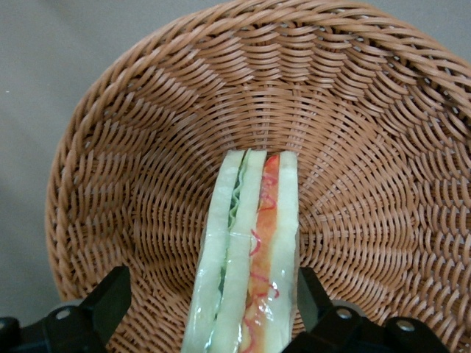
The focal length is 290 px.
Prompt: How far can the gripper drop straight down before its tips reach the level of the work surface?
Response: 7.0 centimetres.

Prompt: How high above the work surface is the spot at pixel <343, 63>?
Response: 3.3 centimetres.

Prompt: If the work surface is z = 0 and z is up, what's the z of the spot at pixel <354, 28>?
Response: 5.5 centimetres.

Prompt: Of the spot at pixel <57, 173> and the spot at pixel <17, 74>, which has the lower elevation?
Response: The spot at pixel <17, 74>.

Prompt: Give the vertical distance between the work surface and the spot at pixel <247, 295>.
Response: 9.3 centimetres.

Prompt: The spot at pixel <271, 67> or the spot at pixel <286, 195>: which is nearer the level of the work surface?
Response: The spot at pixel <271, 67>.

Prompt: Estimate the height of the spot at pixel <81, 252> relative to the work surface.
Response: 4.3 centimetres.

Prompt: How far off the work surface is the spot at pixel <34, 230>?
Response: 0.0 centimetres.

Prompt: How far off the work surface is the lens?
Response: 21.7 centimetres.

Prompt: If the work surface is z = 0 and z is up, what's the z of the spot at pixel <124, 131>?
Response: 3.3 centimetres.

